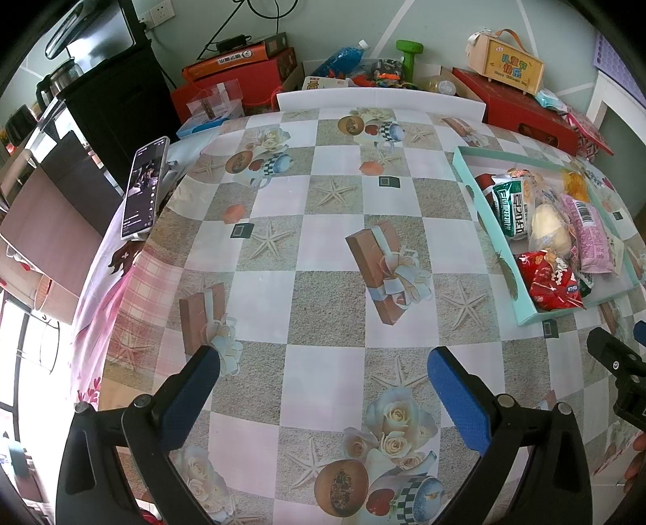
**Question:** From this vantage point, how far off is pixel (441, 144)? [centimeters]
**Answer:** It's about 29.9 centimeters away.

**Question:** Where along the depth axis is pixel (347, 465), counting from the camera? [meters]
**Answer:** It's 0.145 meters away.

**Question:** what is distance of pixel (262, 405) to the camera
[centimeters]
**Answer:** About 17.4 centimeters from the camera.

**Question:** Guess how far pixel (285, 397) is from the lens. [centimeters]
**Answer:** 17.6 centimeters or so.

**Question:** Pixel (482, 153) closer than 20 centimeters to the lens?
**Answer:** No.

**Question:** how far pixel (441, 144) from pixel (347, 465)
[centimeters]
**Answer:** Estimated: 40.2 centimeters.

